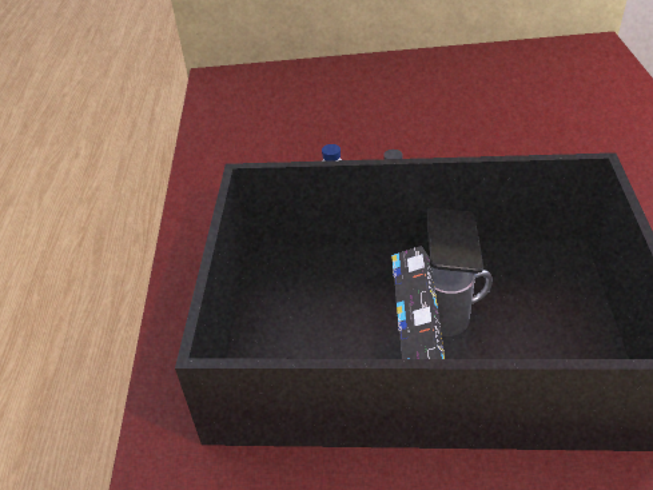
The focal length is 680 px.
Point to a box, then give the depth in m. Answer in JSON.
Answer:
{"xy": [417, 306], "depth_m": 0.899}

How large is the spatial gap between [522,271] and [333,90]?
675 millimetres

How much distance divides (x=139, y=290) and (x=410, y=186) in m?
1.368

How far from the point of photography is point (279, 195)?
3.602 ft

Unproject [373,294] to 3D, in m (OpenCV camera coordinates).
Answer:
(0.074, 0.078, 1.077)

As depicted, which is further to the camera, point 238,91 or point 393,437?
point 238,91

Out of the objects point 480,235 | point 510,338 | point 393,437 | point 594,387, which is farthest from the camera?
point 480,235

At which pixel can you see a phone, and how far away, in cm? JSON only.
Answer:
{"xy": [453, 240], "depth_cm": 100.6}

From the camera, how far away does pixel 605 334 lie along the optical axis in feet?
3.261

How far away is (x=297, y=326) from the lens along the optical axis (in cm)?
103.7

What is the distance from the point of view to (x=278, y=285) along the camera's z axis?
1.104 m

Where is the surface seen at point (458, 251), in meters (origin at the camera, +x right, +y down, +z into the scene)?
(0.191, 0.010, 0.984)

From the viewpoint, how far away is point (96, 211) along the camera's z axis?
98.84 inches

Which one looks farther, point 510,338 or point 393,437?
point 510,338

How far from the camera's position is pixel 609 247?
40.52 inches

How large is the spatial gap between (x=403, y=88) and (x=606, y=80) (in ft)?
1.453

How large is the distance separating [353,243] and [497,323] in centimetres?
28.2

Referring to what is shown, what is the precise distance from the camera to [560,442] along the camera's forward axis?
856 millimetres

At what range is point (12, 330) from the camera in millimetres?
2100
